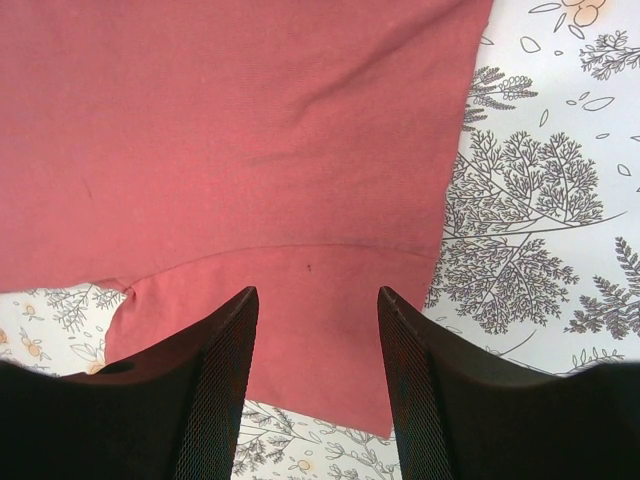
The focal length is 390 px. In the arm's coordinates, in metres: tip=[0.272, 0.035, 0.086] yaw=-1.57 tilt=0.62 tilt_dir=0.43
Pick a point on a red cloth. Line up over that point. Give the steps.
Red cloth: pixel (201, 149)
Where the gripper would land: (356, 239)
Gap right in the image ≈ -0.092 m
Gap up in the image ≈ 0.046 m
Image right, in the arm's axes = (cos(yaw), sin(yaw)) = (cos(-1.57), sin(-1.57)) = (0.001, -1.000)
Image up, in the arm's axes = (-sin(yaw), cos(yaw)) = (1.000, 0.001)
Move = gap right × image right + gap up × image up = -0.092 × (0.001, -1.000) + 0.046 × (1.000, 0.001) = (0.046, 0.092) m
Goal = tip + move = (0.272, 0.035) + (0.046, 0.092) = (0.318, 0.127) m
Distance to move = √(0.046² + 0.092²) = 0.103 m
Already lined up (within 0.02 m)? 0.103 ≥ 0.02, so no
